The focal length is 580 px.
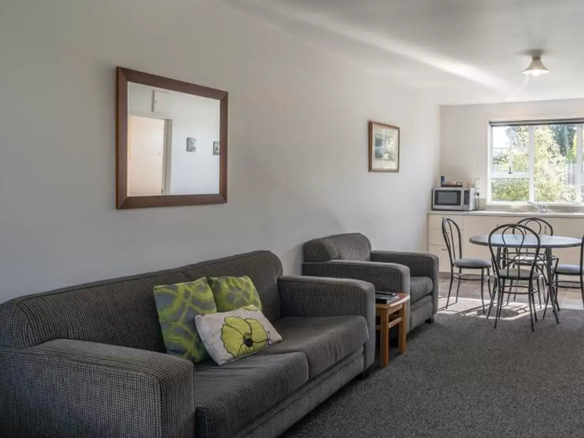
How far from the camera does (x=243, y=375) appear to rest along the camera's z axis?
2.58 meters

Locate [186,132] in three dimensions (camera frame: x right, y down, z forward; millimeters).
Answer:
(-596, -504, 3450)

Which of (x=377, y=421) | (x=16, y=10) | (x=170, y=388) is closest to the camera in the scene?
(x=170, y=388)

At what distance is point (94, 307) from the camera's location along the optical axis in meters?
2.68

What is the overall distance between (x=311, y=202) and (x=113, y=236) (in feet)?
6.52

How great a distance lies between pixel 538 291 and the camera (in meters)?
5.48

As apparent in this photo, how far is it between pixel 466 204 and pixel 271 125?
3.93 m

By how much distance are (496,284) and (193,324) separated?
345 centimetres

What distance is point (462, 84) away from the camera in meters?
6.29

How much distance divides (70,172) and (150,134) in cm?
52

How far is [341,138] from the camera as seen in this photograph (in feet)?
16.9

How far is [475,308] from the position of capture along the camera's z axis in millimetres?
5590

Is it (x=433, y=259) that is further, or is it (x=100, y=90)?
(x=433, y=259)

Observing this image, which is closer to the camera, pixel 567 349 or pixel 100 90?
pixel 100 90

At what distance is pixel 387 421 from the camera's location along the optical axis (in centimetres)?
303

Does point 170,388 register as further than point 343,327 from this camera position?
No

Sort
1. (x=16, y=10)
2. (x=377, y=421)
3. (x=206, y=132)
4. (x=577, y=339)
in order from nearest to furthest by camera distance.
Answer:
(x=16, y=10), (x=377, y=421), (x=206, y=132), (x=577, y=339)

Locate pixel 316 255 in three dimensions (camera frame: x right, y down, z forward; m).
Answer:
(0.21, 0.28, 4.55)

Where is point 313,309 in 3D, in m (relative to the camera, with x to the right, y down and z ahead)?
(0.15, 0.58, 3.74)

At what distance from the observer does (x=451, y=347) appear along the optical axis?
4.29 meters

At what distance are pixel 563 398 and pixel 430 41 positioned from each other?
276cm

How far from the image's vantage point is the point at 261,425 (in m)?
2.62

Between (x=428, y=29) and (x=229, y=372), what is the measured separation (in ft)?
9.17
